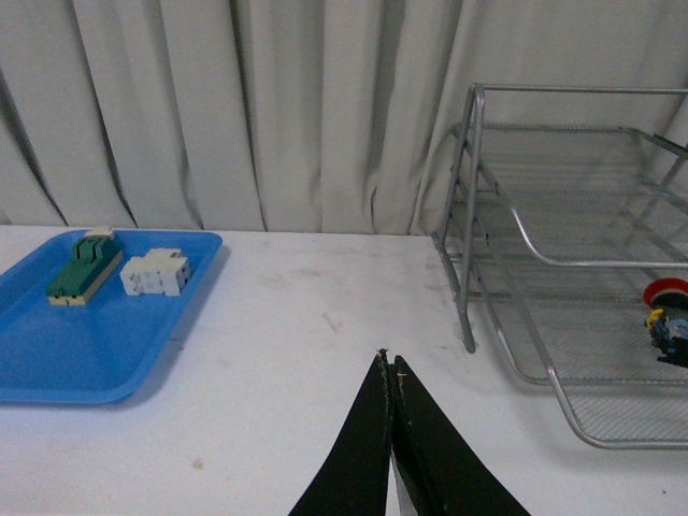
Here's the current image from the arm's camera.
### So is the rack at (470, 215) further from the camera than 700 millimetres, would you say? Answer yes or no.
no

### From the camera, how far is the spot at (669, 318), in millimeters?
roughly 346 millimetres

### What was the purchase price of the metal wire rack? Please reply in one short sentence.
The price of the rack cannot be determined from the photo.

### What is the depth value of the green-and-cream switch block at (82, 270), in millimeters?
roughly 572 millimetres

### how far away is the white breaker block at (156, 272) from the camera in this shot
Answer in millimeters.
roughly 559 millimetres

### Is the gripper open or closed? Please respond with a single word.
Closed

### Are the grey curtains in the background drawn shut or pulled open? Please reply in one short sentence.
The grey curtains are drawn shut.

